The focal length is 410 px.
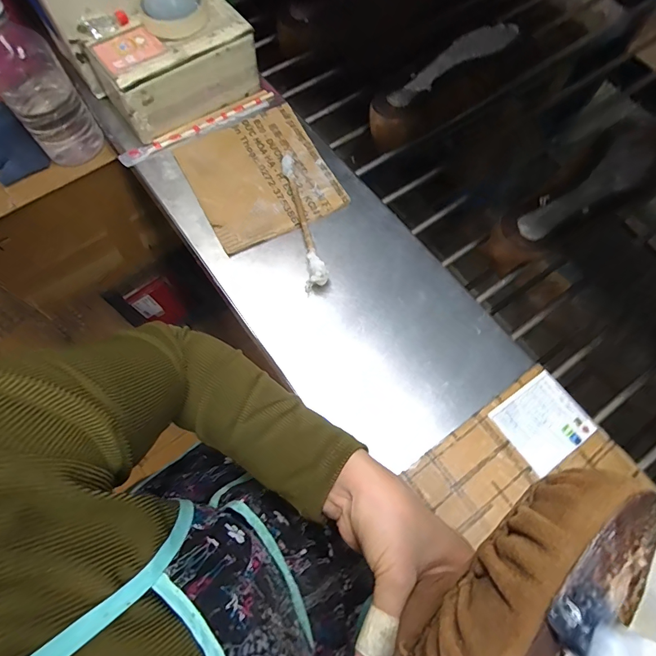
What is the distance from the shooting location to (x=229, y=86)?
56.8 cm

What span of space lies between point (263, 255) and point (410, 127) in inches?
12.32

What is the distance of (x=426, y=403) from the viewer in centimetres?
44.3

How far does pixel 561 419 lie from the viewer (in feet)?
1.433

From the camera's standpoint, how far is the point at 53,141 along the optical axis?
635 mm

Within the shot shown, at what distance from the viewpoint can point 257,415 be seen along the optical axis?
0.989 ft

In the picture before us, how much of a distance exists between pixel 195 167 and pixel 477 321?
1.374 feet

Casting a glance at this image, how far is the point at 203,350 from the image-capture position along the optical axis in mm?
343

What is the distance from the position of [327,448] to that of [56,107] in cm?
64.6

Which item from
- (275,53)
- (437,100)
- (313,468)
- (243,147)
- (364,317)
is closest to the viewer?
(313,468)

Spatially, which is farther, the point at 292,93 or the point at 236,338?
the point at 236,338

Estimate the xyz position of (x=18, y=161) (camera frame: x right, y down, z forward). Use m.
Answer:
(-0.491, -0.265, 0.634)

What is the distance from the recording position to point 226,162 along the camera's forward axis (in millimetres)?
555

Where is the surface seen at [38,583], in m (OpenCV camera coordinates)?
(-0.102, 0.089, 0.142)

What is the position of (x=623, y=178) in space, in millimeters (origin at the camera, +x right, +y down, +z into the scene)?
(375, -191, 532)

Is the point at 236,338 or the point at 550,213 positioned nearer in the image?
the point at 550,213

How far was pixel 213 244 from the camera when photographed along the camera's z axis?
0.503 metres

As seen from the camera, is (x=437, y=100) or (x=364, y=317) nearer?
(x=364, y=317)

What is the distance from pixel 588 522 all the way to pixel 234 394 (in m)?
0.234

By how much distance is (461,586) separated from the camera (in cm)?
17.3

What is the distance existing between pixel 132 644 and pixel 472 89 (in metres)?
0.757

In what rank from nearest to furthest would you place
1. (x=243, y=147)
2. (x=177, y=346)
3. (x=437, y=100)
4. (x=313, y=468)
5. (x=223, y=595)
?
1. (x=223, y=595)
2. (x=313, y=468)
3. (x=177, y=346)
4. (x=243, y=147)
5. (x=437, y=100)

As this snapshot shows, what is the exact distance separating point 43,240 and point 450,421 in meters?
0.720
